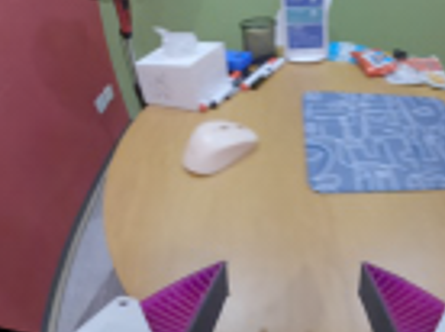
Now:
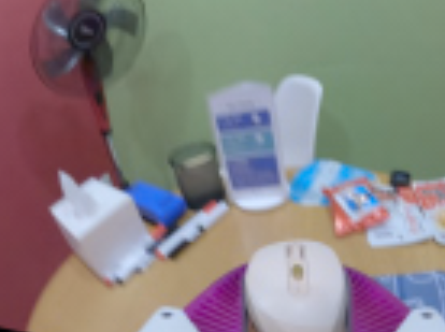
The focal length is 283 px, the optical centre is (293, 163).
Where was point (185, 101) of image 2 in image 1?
[194, 10]
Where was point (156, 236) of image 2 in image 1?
[235, 77]
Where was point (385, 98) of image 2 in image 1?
[372, 14]
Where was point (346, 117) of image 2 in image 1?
[339, 27]
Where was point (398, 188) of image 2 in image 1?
[399, 59]
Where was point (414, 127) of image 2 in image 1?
[395, 40]
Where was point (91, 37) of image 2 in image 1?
out of view
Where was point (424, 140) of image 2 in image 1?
hidden
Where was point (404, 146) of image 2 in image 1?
hidden
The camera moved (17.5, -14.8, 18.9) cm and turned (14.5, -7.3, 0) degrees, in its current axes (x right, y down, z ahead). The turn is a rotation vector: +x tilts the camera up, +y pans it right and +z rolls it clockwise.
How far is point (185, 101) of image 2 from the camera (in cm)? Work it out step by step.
In image 1: (194, 10)
Lens distortion: too large to triangulate
Depth by eye ≈ 122.7 cm
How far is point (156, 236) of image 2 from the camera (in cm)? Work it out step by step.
In image 1: (235, 77)
Lens distortion: too large to triangulate
Depth by eye ≈ 40.5 cm
